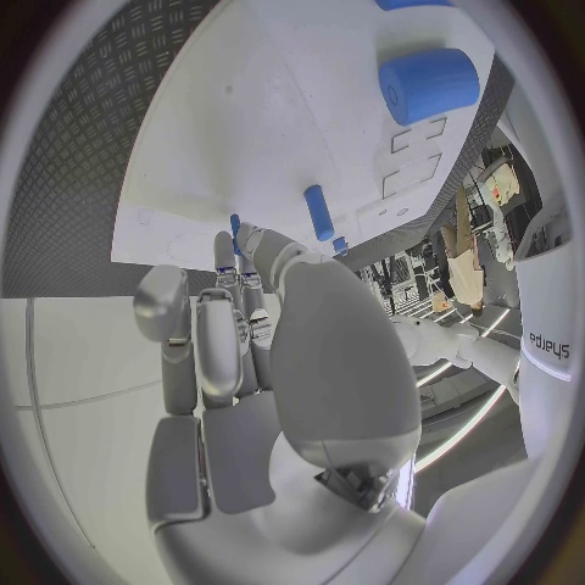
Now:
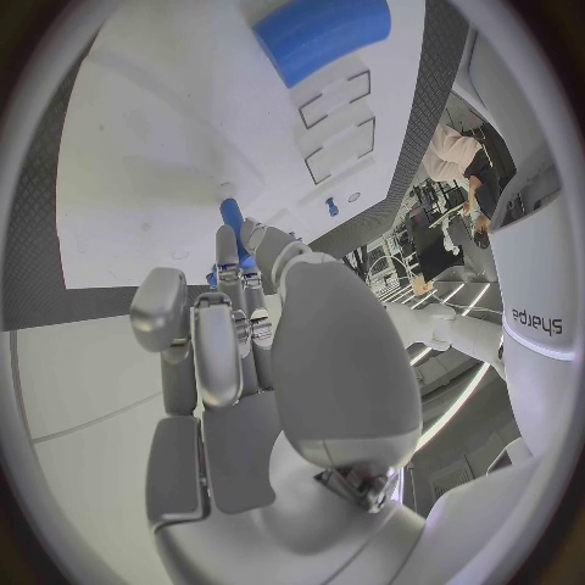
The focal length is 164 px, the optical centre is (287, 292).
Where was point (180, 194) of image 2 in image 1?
[267, 184]
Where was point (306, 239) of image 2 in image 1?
[349, 244]
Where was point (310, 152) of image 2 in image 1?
[389, 173]
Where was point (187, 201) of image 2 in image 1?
[270, 192]
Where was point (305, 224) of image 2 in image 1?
[354, 231]
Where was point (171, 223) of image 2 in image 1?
[246, 211]
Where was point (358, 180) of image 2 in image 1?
[409, 198]
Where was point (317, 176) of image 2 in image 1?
[387, 192]
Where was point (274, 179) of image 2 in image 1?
[348, 188]
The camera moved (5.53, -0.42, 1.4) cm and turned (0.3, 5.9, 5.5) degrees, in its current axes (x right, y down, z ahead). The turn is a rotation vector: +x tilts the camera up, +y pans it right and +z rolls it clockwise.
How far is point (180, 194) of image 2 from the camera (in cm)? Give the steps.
Same point in image 1: (267, 184)
Lens distortion: too large to triangulate
Estimated depth ≈ 11.7 cm
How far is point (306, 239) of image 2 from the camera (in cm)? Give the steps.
Same point in image 1: (349, 244)
Lens distortion: too large to triangulate
Estimated depth ≈ 32.9 cm
